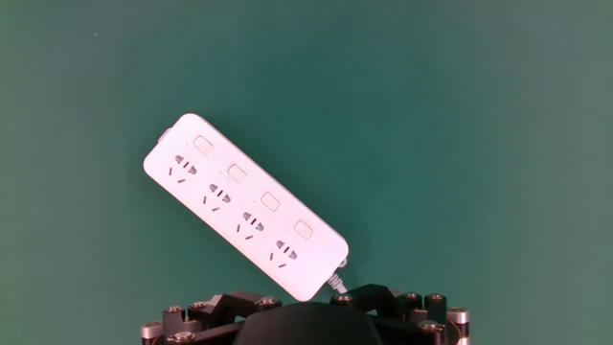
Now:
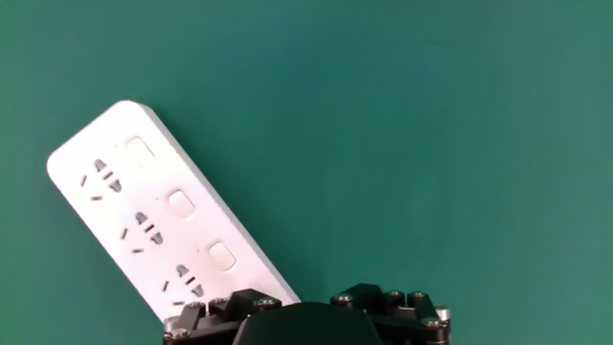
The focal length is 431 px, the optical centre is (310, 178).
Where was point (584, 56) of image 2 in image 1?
[494, 21]
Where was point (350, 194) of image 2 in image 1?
[350, 145]
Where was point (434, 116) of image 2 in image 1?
[398, 82]
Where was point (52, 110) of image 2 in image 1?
[138, 125]
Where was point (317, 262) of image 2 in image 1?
[336, 195]
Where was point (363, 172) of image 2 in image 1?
[356, 129]
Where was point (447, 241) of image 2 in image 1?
[421, 166]
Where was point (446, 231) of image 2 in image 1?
[419, 159]
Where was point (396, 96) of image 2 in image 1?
[369, 73]
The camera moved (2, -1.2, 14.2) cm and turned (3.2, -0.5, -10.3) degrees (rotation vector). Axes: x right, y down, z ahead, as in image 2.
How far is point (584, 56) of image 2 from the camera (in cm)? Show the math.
Match in image 1: (494, 21)
Lens distortion: small
Corrected for the turn = (494, 21) rotated by (-3.2, 0.5, 10.3) degrees = (518, 82)
Disparity in x = 518 - 584 = -66 px
Pixels from centre = 518 - 310 = 208 px
Depth = (focal length × move right - pixels from centre × move ahead) / disparity = (431 × 2 - 208 × 14.2) / (-66) = (862 - 2953.6) / (-66) = -2091.6 / (-66) = 31.7 cm
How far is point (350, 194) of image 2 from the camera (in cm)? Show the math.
Match in image 1: (350, 145)
Lens distortion: small
Corrected for the turn = (350, 145) rotated by (-3.2, 0.5, 10.3) degrees = (357, 177)
Disparity in y = 177 - 194 = -17 px
Pixels from centre = 177 - 178 = -1 px
Depth = (focal length × move down - pixels from centre × move ahead) / disparity = (431 × (-1.2) - (-1) × 14.2) / (-17) = (-517.2 - (-14.2)) / (-17) = -503 / (-17) = 29.6 cm
